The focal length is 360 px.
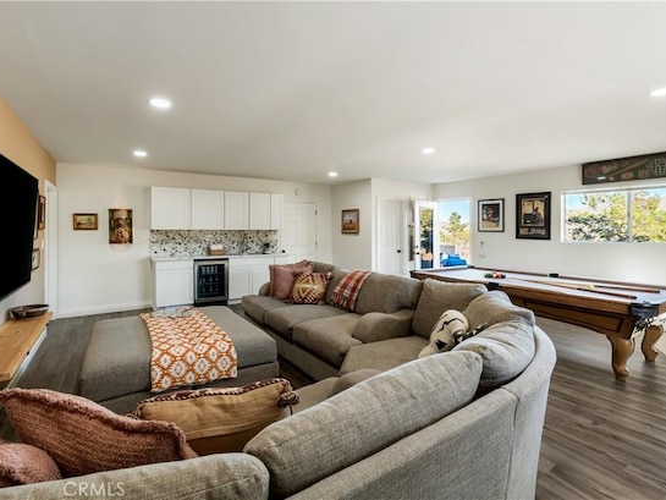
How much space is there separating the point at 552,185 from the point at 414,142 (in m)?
3.07

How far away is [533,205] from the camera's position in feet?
19.8

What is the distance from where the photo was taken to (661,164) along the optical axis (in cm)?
464

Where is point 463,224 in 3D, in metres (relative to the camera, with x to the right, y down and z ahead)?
(2.72, -0.53, 7.41)

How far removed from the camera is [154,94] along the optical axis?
2697 millimetres

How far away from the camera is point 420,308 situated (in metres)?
2.81

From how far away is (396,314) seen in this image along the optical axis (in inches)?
116

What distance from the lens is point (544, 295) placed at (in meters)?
3.41

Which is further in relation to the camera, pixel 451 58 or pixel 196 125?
pixel 196 125

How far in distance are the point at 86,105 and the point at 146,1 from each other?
1.75 metres

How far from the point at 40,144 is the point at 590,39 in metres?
5.29

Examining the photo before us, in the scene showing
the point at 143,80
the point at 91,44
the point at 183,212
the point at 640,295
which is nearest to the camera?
the point at 91,44

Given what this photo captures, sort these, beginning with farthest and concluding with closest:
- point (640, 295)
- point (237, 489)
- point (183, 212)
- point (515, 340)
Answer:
point (183, 212) → point (640, 295) → point (515, 340) → point (237, 489)

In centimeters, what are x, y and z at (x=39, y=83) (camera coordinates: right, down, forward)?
(-206, -117, 250)

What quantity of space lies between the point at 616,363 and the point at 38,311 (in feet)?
16.3

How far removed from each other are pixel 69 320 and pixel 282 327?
376 centimetres

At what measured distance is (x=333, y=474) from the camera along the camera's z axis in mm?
833

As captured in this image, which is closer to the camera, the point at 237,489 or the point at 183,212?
the point at 237,489

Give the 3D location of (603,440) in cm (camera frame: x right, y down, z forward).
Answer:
(164, 116, 216)

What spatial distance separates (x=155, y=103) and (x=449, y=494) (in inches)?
124

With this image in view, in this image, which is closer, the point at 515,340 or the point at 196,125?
the point at 515,340

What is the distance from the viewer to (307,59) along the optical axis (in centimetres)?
217

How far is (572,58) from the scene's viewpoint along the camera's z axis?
215 centimetres
